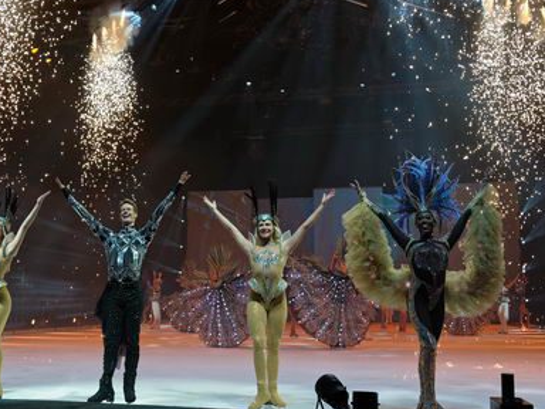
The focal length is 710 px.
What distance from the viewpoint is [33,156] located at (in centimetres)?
1664

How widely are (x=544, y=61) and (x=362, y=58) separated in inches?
150

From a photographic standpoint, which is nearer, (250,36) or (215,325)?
(215,325)

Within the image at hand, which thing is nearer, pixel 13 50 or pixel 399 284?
pixel 399 284

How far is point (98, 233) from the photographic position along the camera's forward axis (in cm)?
578

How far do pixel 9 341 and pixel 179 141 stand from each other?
279 inches

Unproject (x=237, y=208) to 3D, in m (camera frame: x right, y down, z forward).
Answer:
(-0.93, 0.10, 19.07)

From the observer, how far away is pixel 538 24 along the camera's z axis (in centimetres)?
1288

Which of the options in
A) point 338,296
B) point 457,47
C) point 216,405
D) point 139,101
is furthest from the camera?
point 139,101

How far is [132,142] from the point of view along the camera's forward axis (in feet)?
61.9

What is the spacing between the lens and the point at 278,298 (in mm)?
5672

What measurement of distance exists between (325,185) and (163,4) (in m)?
6.83

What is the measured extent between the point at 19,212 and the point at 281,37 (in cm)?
778

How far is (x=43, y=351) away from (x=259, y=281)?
672cm

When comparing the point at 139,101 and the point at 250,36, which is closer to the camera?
the point at 250,36

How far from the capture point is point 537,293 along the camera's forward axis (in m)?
19.5

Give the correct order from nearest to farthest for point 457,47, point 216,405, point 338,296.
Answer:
point 216,405, point 338,296, point 457,47

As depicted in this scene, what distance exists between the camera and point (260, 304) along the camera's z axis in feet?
18.5

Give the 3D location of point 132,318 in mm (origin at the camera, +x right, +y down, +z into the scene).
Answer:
(-1066, 871, 5440)

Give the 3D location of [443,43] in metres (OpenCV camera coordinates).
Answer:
(3.53, -3.33, 14.78)

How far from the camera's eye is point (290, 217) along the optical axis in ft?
61.0

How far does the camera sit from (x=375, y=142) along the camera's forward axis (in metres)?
18.4

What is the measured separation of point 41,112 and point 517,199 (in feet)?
38.5
